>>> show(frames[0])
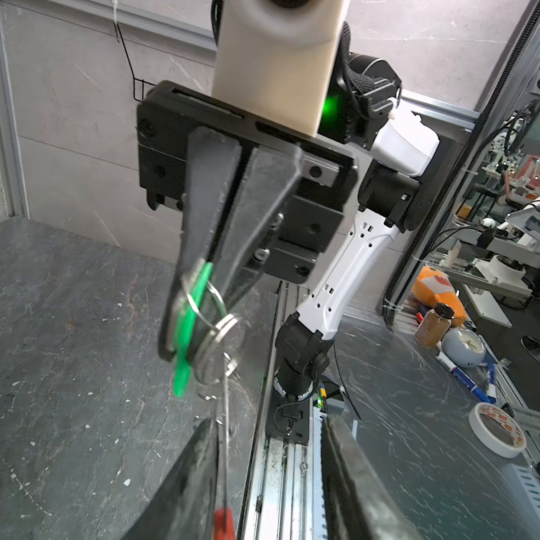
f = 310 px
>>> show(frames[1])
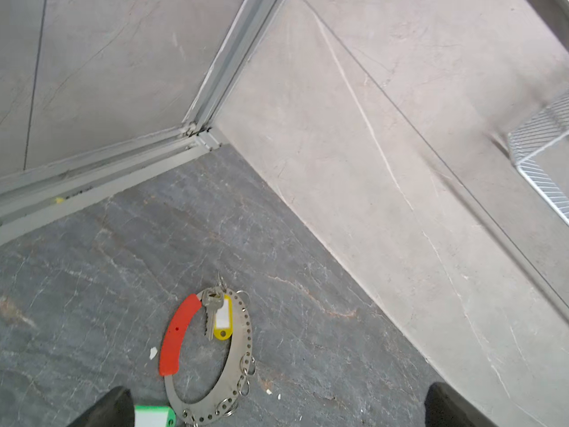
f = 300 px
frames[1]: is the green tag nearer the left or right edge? Left
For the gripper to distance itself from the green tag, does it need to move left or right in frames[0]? Right
